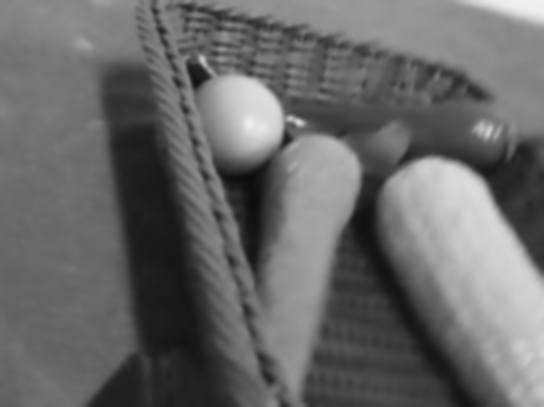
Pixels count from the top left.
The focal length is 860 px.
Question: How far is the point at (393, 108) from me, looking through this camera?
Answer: 0.430 metres

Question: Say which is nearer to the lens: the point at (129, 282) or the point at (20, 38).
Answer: the point at (129, 282)

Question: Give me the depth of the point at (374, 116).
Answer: 0.426 metres

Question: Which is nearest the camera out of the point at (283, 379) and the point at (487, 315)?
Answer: the point at (283, 379)

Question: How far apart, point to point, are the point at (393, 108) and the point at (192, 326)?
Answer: 0.166 metres

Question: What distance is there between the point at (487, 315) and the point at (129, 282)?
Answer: 0.130 metres

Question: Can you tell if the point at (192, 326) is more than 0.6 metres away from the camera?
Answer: no

